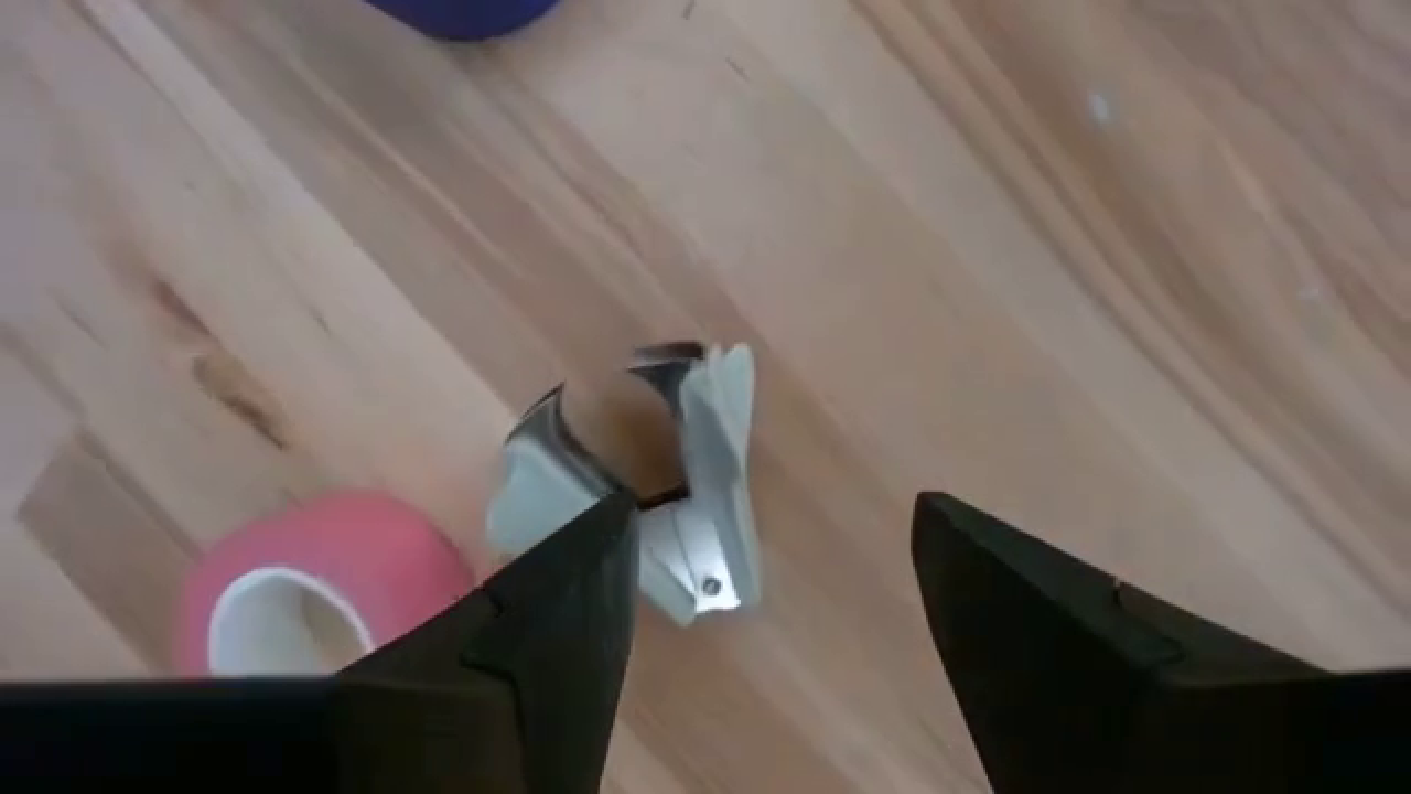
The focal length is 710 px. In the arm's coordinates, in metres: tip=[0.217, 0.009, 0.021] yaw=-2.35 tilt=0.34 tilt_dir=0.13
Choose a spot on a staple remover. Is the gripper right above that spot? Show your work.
Staple remover: at (719, 481)
Going straight down, the gripper lands at: (819, 464)
Offset right in the picture ≈ -0.016 m
Offset up in the picture ≈ 0.000 m
Picture right, in the arm's axes = (cos(yaw), sin(yaw)) = (cos(-2.35), sin(-2.35)) = (-0.703, -0.711)
Picture up, in the arm's axes = (-sin(yaw), cos(yaw)) = (0.711, -0.703)
Move = offset right × picture right + offset up × picture up = -0.016 × (-0.703, -0.711) + 0.000 × (0.711, -0.703) = (0.011, 0.011) m
Goal = tip + move = (0.217, 0.009) + (0.011, 0.011) = (0.228, 0.020) m
Length of the move = √(0.011² + 0.011²) = 0.016 m
Lined up (within 0.02 m)? 0.016 < 0.02, so yes
